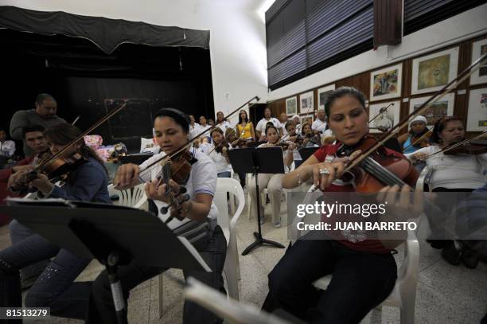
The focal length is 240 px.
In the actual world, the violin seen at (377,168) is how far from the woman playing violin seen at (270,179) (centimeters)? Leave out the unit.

160.1

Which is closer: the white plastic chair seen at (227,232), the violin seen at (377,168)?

violin

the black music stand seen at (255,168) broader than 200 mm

Yep.

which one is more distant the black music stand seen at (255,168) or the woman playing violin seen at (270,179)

woman playing violin

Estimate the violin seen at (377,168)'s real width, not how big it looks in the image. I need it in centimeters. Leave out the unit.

19.0

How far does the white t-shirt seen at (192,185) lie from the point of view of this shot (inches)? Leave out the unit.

48.5

